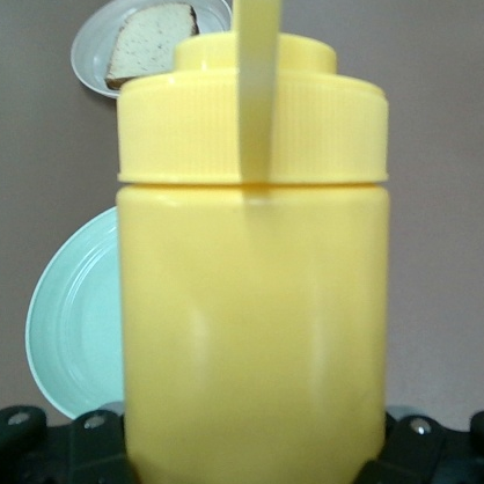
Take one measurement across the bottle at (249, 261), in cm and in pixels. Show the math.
Physical span ~ 5.2 cm
Endpoints: (121, 261), (386, 261)
Apparent span = 386 - 121 = 265 px
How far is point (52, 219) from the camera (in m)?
0.45
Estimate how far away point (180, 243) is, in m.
0.08
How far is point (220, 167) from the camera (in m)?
0.08
